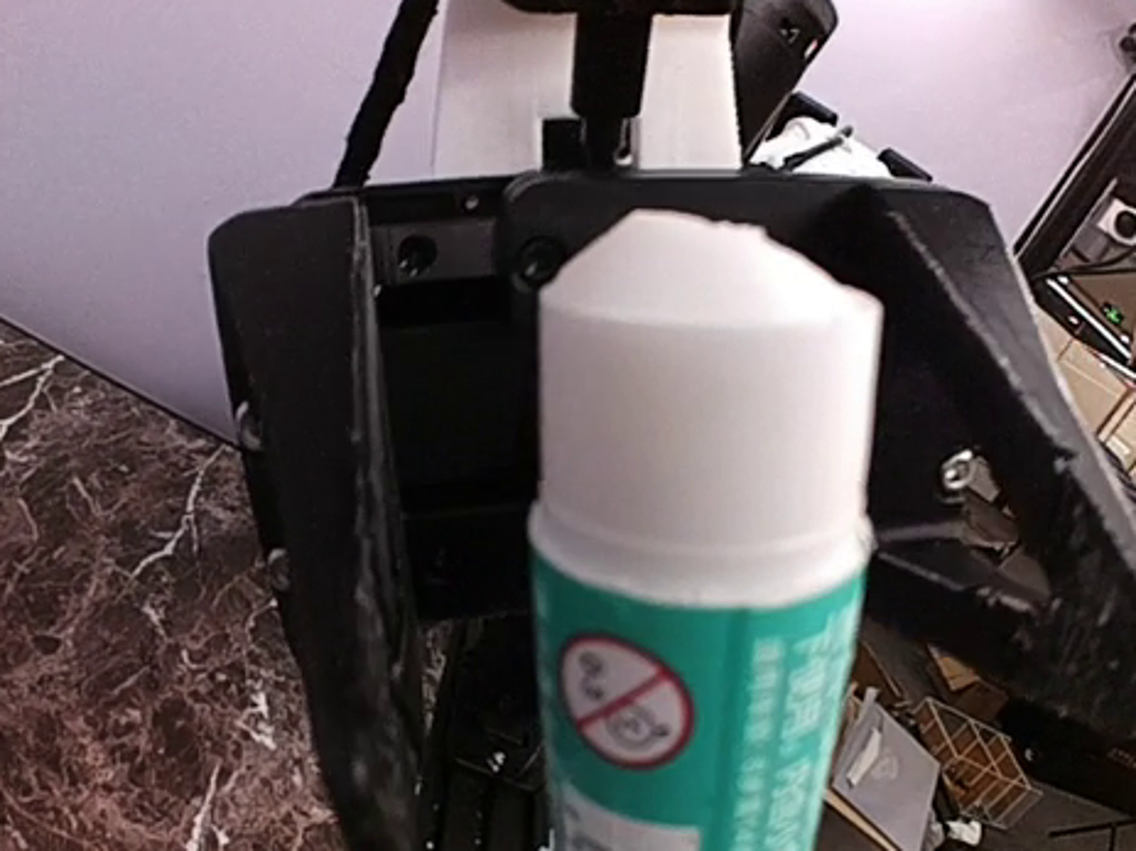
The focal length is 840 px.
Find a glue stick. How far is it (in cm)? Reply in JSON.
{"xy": [700, 530], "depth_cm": 4.9}
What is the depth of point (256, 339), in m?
0.080
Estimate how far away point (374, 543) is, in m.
0.067
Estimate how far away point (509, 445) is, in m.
0.138
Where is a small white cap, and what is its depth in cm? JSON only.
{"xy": [705, 359], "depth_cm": 4.5}
